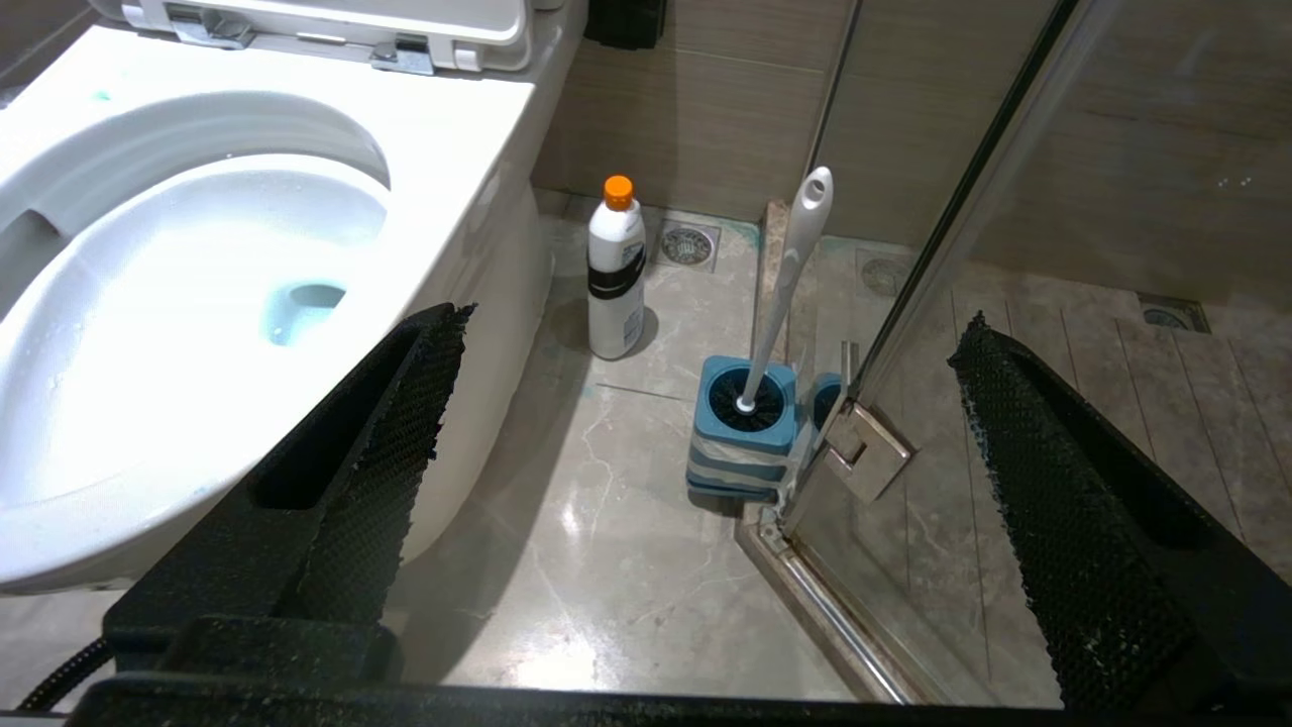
Width-wise, the cleaner comes in at 7.3 centimeters.
The image puts the cleaner at a depth of 76.1 centimeters.
